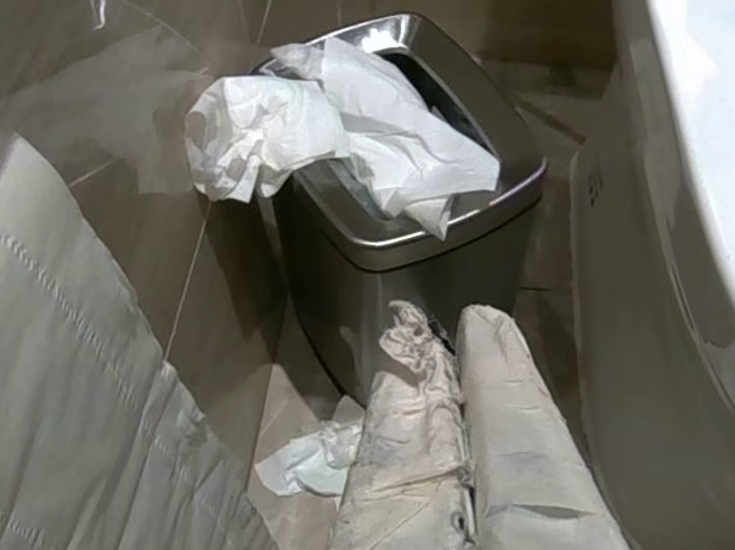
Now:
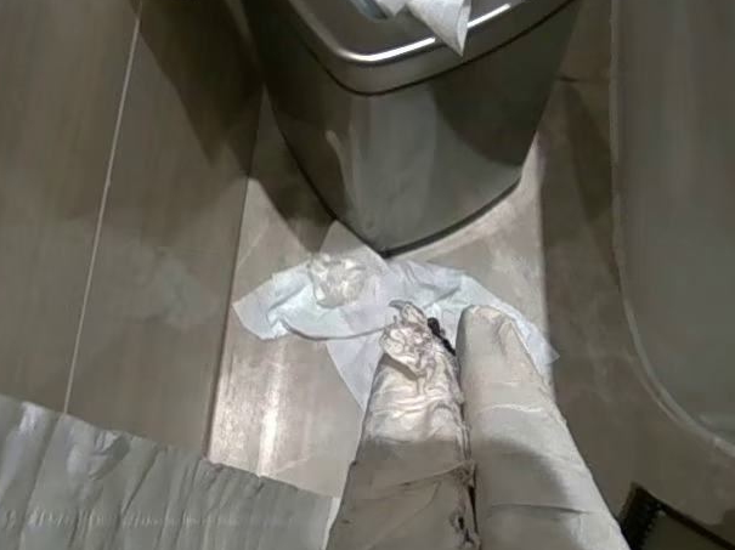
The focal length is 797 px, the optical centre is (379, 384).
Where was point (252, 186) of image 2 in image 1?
[275, 369]
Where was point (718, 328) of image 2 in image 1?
[672, 477]
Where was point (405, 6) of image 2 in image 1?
[402, 211]
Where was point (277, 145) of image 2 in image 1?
[298, 337]
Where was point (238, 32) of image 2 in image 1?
[273, 251]
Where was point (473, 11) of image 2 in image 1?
[451, 213]
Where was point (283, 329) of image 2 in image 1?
[297, 487]
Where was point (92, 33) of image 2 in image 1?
[175, 225]
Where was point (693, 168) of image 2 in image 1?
[637, 345]
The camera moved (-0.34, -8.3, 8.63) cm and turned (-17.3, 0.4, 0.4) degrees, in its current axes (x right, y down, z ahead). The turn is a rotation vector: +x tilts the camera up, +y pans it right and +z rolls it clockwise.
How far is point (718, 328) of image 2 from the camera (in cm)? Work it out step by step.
Same point in image 1: (672, 477)
Lens distortion: small
With the camera's turn undone = (672, 477) rotated by (17.3, -0.4, -0.4) degrees = (669, 232)
Shift in y = 232 − 328 = -96 px
Pixels from centre = 232 − 384 = -152 px
Depth = (focal length × move down − pixels from centre × move ahead) ÷ shift = (797 × (-8.3) − (-152) × 8.63) ÷ (-96) = (-6615.1 − (-1311.76)) ÷ (-96) = -5303.34 ÷ (-96) = 55.2 cm
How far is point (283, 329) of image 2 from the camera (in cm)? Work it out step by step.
Same point in image 1: (297, 487)
Lens distortion: small
With the camera's turn undone = (297, 487) rotated by (17.3, -0.4, -0.4) degrees = (291, 245)
Shift in y = 245 − 329 = -84 px
Pixels from centre = 245 − 384 = -139 px
Depth = (focal length × move down − pixels from centre × move ahead) ÷ shift = (797 × (-8.3) − (-139) × 8.63) ÷ (-84) = (-6615.1 − (-1199.57)) ÷ (-84) = -5415.53 ÷ (-84) = 64.5 cm
